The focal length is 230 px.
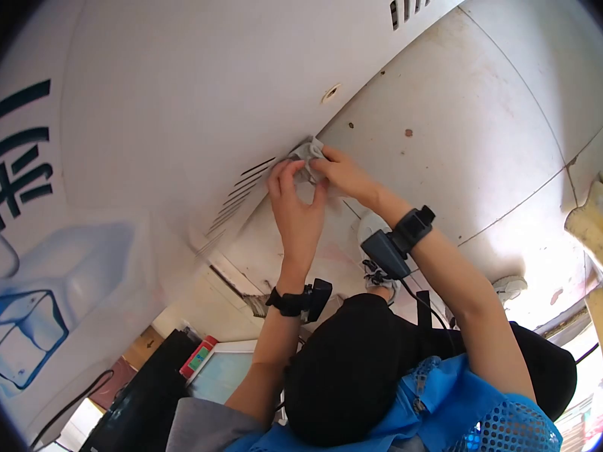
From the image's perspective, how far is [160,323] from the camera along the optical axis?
1.687m

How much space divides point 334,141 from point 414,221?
0.274m

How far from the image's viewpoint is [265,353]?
303 mm

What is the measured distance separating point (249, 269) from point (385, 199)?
2.054 ft

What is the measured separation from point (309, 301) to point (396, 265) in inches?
6.14

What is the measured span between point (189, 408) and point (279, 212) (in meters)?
0.293

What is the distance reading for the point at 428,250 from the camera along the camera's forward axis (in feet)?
0.820

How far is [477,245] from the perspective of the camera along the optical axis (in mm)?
416

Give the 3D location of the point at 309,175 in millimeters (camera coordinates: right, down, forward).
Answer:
(13, -83, 376)

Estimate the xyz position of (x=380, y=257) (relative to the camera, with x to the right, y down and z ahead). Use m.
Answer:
(0.101, 0.041, 0.284)

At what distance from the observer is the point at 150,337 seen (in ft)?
7.558

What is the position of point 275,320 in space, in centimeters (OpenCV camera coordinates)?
(-4.1, 14.2, 32.8)

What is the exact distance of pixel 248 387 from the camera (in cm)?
25.0

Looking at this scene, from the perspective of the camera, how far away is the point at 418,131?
378 mm

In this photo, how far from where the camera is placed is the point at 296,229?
1.070 feet

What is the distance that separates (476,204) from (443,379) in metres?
0.372

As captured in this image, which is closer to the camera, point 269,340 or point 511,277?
point 269,340

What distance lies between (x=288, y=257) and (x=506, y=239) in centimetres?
48.4

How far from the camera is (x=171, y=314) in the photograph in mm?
1468
